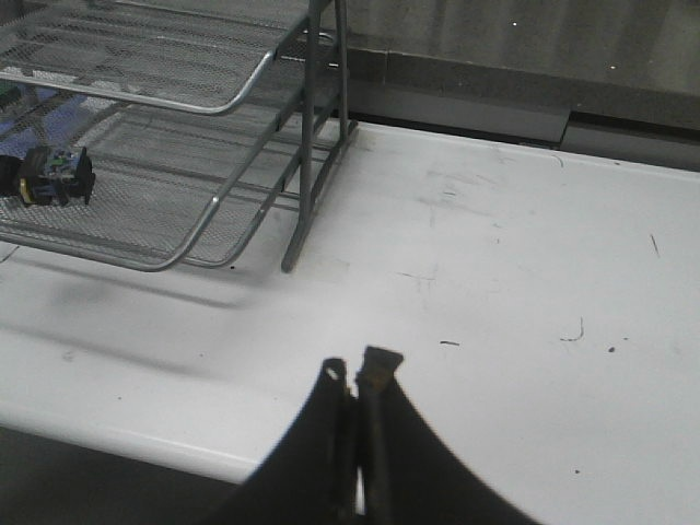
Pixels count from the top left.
Looking at the spot at (503, 343) and the spot at (359, 486), the one further back is the spot at (503, 343).
Looking at the spot at (184, 325) and the spot at (32, 107), the one further back is the spot at (32, 107).
Looking at the spot at (128, 439) and the spot at (358, 265), the one further back is the spot at (358, 265).
The spot at (132, 340) appears at a camera distance of 41.0 cm.
The direct distance between the spot at (358, 265) and the spot at (503, 343) works out to 14.3 cm.
In the real scene, the spot at (128, 439) and the spot at (359, 486) are separated by 29.8 cm, point to point.
